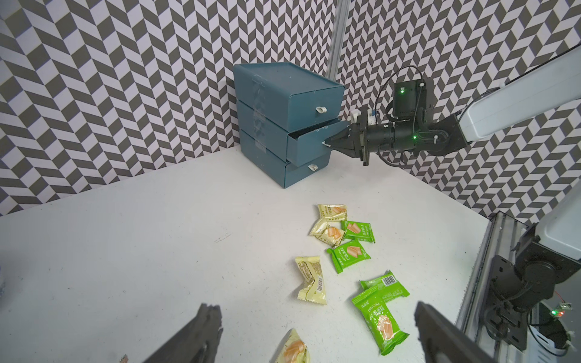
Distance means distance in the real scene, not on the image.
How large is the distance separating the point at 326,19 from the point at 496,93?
0.61m

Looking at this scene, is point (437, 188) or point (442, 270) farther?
point (437, 188)

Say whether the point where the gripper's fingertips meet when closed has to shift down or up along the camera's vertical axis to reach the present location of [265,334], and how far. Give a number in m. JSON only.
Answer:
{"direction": "down", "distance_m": 0.154}

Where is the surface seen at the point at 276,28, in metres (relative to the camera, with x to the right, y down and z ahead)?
(-0.083, -0.445, 0.592)

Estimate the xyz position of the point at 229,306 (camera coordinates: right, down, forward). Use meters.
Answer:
(-0.122, 0.175, 0.329)

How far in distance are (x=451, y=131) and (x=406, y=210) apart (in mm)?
256

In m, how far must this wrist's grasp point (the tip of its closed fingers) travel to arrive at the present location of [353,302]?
0.30

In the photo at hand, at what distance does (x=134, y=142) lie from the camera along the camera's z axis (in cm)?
47.2

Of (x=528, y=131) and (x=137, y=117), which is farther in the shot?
(x=528, y=131)

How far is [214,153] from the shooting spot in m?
0.62

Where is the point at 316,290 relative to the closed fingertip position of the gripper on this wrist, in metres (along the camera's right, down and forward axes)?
(0.021, 0.111, 0.259)

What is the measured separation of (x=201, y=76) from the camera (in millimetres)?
508

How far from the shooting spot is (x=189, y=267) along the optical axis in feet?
1.20

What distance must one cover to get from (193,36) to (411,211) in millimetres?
676

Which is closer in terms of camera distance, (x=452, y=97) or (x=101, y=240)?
(x=101, y=240)

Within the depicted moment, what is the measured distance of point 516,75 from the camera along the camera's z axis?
502mm

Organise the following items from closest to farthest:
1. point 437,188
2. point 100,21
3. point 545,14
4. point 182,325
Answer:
point 182,325
point 100,21
point 545,14
point 437,188

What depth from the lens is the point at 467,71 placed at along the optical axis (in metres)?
0.56

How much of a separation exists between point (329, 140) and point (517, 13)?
1.653 ft

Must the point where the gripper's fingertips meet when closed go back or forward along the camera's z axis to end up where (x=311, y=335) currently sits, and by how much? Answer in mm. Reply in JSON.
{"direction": "forward", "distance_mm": 224}

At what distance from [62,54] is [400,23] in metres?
0.81

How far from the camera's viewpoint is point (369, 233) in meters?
0.47

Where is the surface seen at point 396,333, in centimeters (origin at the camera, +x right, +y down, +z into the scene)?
(14.7, 21.3, 32.7)

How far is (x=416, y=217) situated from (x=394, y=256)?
159 millimetres

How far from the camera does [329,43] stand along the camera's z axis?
76.9 centimetres

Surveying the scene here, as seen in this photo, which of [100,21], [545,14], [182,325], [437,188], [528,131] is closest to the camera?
[182,325]

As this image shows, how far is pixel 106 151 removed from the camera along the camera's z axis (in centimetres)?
44.2
